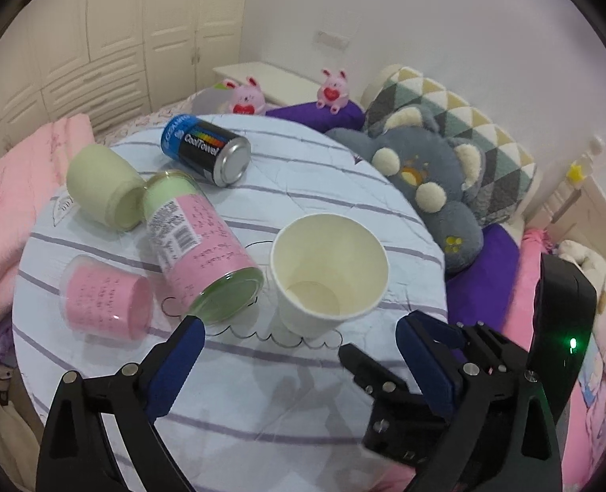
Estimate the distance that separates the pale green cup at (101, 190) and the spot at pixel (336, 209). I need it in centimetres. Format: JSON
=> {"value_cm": 26}
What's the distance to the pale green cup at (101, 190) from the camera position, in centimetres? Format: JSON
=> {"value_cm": 17}
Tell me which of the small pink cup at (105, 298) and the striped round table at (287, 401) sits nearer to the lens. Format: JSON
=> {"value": "small pink cup"}
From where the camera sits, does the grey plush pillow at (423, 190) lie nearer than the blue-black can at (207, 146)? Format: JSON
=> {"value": false}
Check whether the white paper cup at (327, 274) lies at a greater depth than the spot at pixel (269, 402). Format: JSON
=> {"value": true}
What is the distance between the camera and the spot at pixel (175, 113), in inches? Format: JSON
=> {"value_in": 43}
